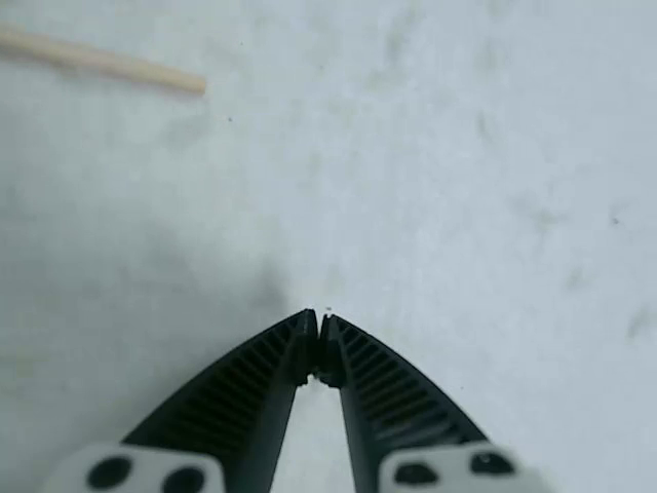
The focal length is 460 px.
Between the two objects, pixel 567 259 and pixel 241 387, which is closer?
pixel 241 387

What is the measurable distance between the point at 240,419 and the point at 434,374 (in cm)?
8.7

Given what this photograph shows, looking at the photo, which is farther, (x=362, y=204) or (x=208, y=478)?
(x=362, y=204)

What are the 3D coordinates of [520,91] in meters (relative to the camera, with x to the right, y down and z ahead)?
(0.074, -0.055, 0.174)

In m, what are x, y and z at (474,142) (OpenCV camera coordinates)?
(0.054, -0.035, 0.166)

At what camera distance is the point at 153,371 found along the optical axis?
13.1cm

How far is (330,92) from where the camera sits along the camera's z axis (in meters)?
0.150

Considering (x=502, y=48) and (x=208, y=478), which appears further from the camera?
(x=502, y=48)

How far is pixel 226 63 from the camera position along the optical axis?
140 mm

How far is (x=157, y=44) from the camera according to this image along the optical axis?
0.442ft

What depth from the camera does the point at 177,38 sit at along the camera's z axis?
13.6cm

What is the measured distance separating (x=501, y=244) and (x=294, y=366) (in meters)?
0.095

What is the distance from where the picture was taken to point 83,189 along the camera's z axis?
0.127 m

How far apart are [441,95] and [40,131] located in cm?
12.5

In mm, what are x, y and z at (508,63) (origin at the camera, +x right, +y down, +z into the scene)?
(69, -65, 173)

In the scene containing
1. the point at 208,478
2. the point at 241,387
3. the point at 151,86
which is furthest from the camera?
the point at 151,86

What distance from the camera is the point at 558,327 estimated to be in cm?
17.5

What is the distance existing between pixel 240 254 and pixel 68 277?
4.6cm

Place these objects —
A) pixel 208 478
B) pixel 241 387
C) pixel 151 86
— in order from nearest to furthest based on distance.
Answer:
pixel 208 478 → pixel 241 387 → pixel 151 86

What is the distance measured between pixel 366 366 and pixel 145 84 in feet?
0.324

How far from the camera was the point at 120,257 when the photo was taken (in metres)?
0.129

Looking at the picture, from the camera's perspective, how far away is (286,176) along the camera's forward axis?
0.474 feet

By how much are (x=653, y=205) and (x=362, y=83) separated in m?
0.134
